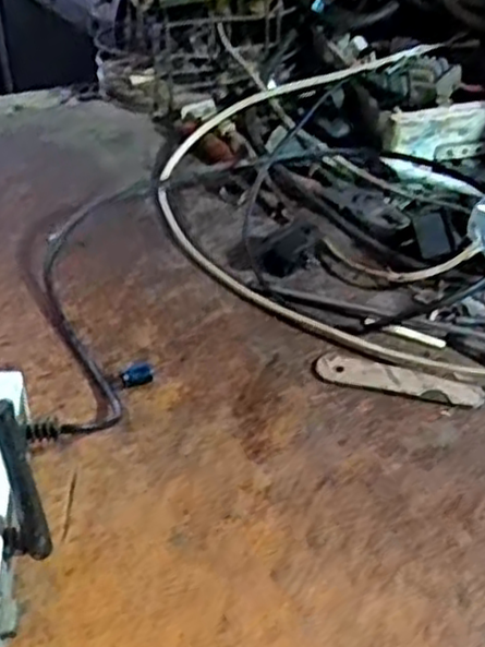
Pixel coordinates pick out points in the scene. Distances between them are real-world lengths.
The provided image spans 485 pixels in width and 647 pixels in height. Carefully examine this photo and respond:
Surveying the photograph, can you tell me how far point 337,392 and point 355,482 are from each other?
0.060m

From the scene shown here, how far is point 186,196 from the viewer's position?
1.802 feet

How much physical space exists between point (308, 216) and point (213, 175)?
74 millimetres

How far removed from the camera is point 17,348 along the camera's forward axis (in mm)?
429

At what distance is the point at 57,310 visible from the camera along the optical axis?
0.453 m

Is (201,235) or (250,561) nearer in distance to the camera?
(250,561)

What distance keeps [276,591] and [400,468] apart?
0.093 meters

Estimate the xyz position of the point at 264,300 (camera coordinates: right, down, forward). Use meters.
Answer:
(0.013, -0.013, 0.464)

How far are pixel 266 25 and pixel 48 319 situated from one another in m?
0.321

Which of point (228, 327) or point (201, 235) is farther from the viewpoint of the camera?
point (201, 235)

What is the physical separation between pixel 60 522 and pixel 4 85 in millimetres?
1009

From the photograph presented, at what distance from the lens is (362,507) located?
0.364 meters

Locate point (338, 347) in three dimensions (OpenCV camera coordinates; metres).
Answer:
(0.053, 0.014, 0.443)

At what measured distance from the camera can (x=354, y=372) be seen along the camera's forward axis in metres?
0.429

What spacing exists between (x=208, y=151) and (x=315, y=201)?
0.343 ft

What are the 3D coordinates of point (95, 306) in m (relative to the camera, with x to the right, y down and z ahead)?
(-0.082, -0.009, 0.459)

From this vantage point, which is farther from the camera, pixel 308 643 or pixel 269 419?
pixel 269 419

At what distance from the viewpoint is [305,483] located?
1.222ft

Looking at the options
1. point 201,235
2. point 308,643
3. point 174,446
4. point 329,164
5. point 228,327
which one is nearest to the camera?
point 308,643

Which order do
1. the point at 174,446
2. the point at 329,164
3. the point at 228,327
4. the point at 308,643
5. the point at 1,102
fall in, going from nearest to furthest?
the point at 308,643 < the point at 174,446 < the point at 228,327 < the point at 329,164 < the point at 1,102

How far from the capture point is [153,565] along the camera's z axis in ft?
1.096

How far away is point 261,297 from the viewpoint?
466 millimetres

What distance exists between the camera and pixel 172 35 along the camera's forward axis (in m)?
0.625
